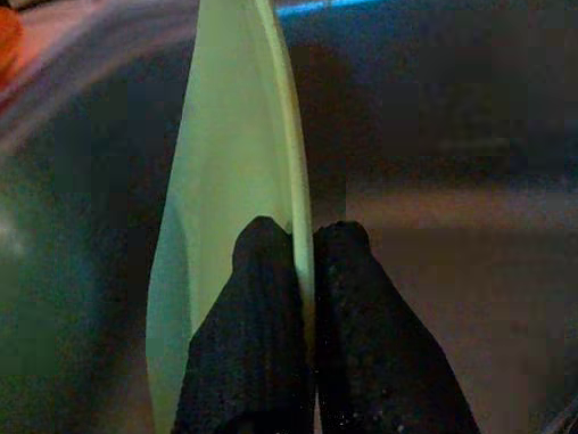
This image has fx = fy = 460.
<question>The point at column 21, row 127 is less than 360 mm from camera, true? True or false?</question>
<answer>true</answer>
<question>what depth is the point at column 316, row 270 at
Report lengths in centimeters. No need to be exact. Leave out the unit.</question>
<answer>8</answer>
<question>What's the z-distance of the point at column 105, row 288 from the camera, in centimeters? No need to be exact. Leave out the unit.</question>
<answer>28</answer>
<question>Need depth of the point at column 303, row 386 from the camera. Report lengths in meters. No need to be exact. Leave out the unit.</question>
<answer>0.06</answer>
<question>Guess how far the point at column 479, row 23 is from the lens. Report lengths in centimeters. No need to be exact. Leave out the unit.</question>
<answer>27</answer>
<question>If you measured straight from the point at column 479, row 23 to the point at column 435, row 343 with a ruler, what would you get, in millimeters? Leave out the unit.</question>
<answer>261</answer>
